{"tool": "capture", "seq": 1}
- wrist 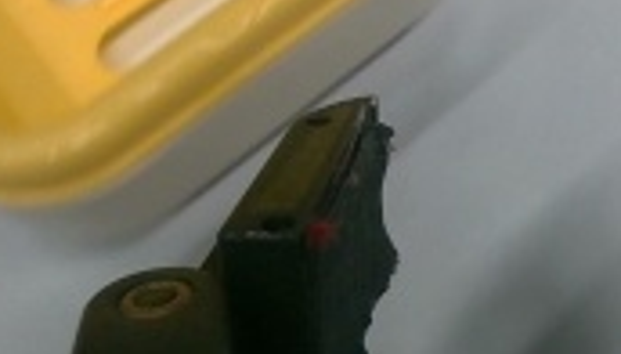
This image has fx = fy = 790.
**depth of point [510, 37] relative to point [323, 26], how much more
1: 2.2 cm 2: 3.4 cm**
1

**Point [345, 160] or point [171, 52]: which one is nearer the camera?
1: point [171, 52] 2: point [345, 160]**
2

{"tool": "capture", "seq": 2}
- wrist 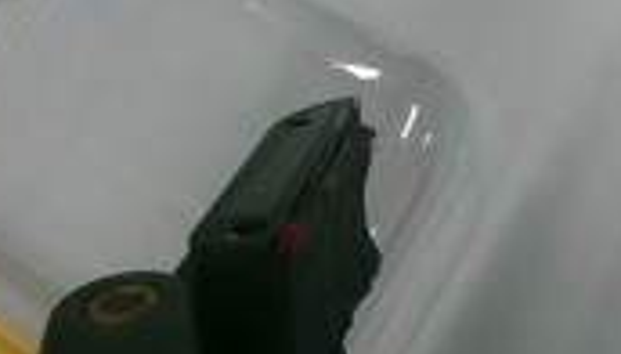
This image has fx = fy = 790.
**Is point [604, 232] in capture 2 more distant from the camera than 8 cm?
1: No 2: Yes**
2

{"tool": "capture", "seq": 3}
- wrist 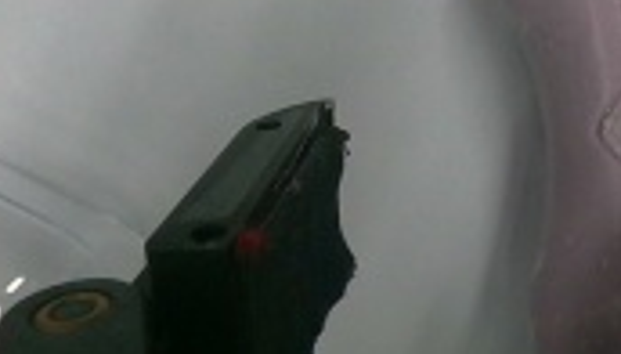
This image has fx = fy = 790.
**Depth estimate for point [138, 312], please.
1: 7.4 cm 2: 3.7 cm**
1

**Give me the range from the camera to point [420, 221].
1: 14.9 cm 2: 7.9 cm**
1

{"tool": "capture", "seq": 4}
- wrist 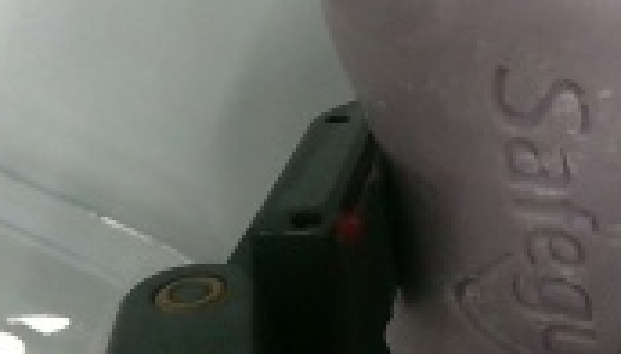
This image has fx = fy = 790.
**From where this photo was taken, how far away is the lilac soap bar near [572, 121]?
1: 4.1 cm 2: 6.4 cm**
2

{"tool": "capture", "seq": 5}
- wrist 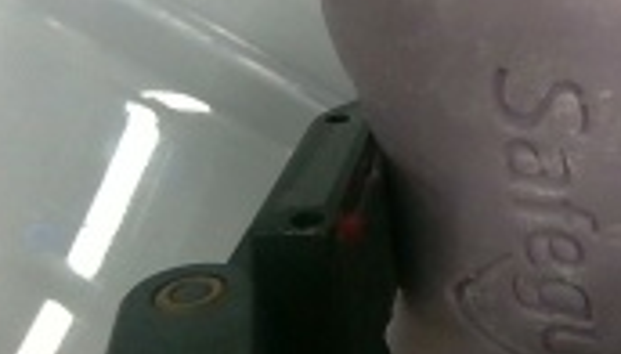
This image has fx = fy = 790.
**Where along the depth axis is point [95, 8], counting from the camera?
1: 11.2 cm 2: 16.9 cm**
2

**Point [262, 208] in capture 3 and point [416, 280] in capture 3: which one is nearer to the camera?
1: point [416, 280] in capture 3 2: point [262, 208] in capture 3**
2

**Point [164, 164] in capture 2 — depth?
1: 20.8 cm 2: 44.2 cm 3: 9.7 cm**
1

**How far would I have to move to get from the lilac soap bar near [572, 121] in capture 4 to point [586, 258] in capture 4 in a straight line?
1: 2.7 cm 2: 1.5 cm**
2

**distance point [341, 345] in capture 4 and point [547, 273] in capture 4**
2.0 cm

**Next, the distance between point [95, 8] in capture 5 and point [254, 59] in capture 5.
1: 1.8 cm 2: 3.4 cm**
2

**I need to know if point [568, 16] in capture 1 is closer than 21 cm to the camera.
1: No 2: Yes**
2

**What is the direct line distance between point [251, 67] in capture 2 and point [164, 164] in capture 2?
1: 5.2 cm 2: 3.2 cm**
2

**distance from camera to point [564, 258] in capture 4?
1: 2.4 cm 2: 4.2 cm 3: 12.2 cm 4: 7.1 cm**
4

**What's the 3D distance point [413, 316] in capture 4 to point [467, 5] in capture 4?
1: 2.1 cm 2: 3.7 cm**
2

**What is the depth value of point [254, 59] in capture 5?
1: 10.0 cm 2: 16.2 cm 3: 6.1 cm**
2

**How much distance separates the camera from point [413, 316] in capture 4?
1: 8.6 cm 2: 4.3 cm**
1

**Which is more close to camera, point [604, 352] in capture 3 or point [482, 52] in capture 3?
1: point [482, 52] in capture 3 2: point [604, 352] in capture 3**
2

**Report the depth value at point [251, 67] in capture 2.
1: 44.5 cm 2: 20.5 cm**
2

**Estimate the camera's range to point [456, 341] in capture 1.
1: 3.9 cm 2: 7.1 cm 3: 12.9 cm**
3

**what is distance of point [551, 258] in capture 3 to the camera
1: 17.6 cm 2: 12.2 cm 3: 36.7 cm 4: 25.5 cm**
2

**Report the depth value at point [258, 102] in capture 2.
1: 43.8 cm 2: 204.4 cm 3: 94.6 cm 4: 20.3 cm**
4

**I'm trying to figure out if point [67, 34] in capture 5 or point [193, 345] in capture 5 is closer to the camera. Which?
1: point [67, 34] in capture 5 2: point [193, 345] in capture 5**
2

